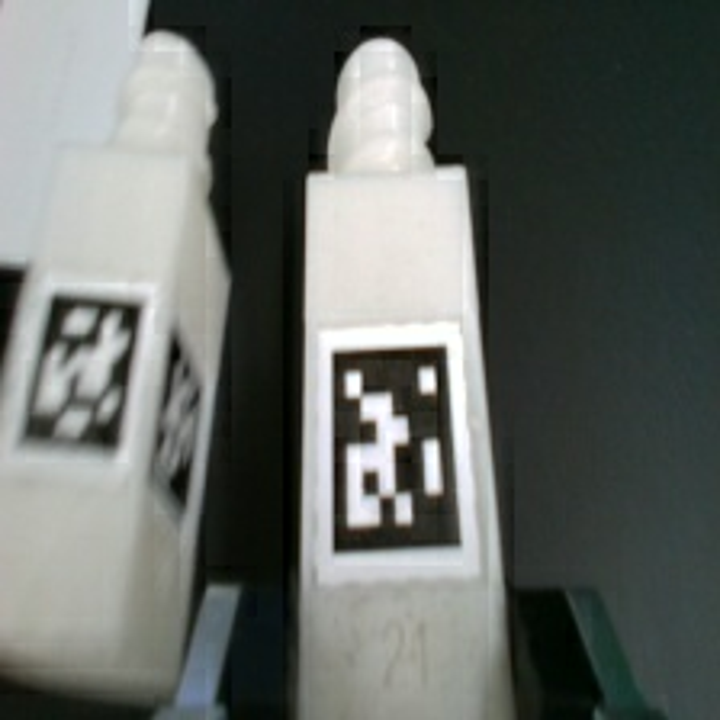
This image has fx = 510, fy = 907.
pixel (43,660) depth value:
86 millimetres
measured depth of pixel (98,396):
95 millimetres
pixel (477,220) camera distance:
139 millimetres
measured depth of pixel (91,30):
158 millimetres
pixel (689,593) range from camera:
114 millimetres
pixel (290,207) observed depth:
141 millimetres
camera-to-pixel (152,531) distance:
97 millimetres
